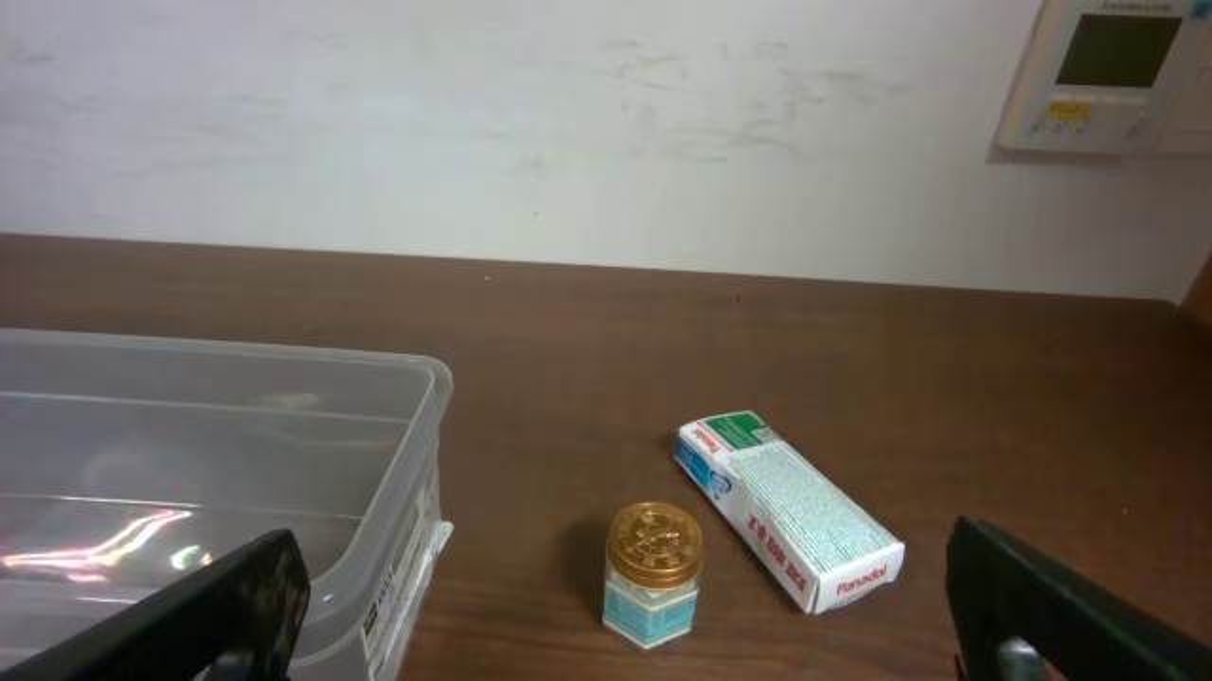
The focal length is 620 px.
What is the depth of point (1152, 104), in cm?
51.9
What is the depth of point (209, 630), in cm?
6.9
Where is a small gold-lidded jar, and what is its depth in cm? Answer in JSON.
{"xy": [654, 545], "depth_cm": 24.8}
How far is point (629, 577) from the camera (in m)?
0.24
